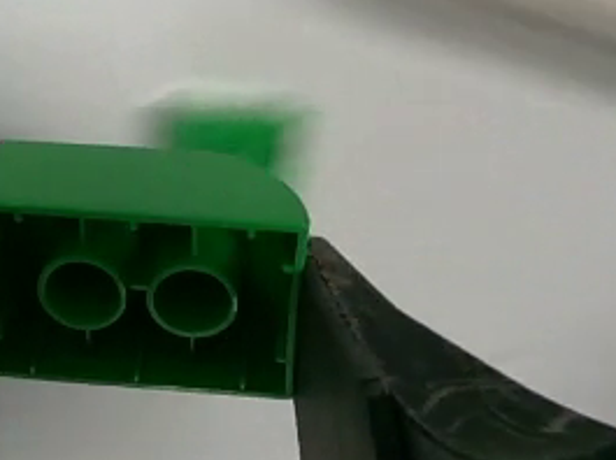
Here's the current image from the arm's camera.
**Question:** Pixel [380, 101] — depth? (Unit: inches) Digits only.
**Answer:** 10.0

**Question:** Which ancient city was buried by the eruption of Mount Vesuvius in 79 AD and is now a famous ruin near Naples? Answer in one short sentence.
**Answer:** The city was Pompeii.

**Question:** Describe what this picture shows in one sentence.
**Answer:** A hollow green toy brick, seen from its open underside, is next to a dark gripper finger, with a blurry green object on a pale surface behind it.

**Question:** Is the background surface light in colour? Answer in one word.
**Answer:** Yes

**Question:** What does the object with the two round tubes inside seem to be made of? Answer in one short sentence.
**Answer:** It seems to be made of plastic.

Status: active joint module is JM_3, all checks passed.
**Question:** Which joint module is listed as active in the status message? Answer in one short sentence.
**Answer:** The active joint module is JM_3.

**Question:** Camera-wise, pixel [396, 428] or the point seen at [138, 286], which is closer?
**Answer:** pixel [396, 428]

**Question:** Does the camera see pixel [82, 272] from a shorter distance than pixel [363, 400]?
**Answer:** No.

